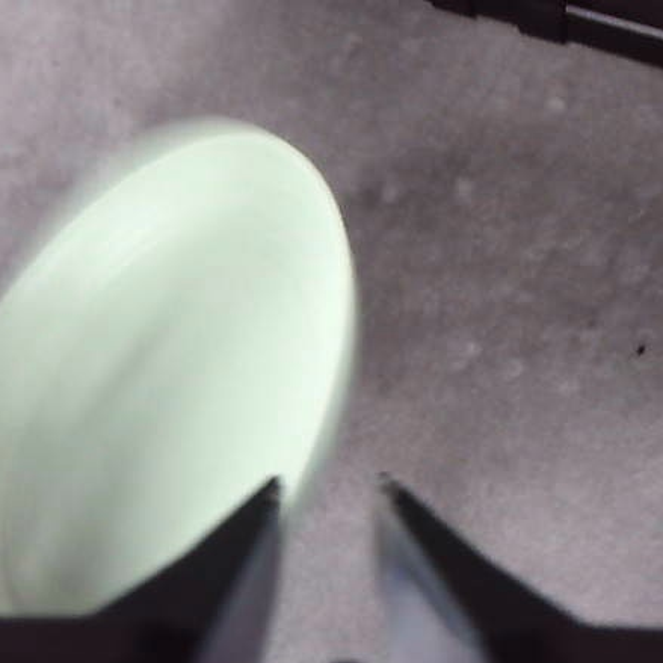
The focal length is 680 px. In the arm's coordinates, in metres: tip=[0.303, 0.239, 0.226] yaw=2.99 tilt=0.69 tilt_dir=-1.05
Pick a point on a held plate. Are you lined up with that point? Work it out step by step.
Held plate: at (162, 379)
Where the gripper would land if it went straight down: (538, 478)
Error right in the picture ≈ -0.115 m
Error up in the picture ≈ 0.037 m
Picture right, in the arm's axes = (cos(yaw), sin(yaw)) = (cos(2.99), sin(2.99)) = (-0.989, 0.151)
Picture up, in the arm's axes = (-sin(yaw), cos(yaw)) = (-0.151, -0.989)
Move = error right * picture right + error up * picture up = -0.115 * (-0.989, 0.151) + 0.037 * (-0.151, -0.989) = (0.108, -0.054) m
New position = tip + move = (0.303, 0.239) + (0.108, -0.054) = (0.411, 0.185) m
Distance to move = sqrt(0.108^2 + (-0.054)^2) = 0.121 m
Lined up (within 0.02 m)? 0.121 >= 0.02, so no
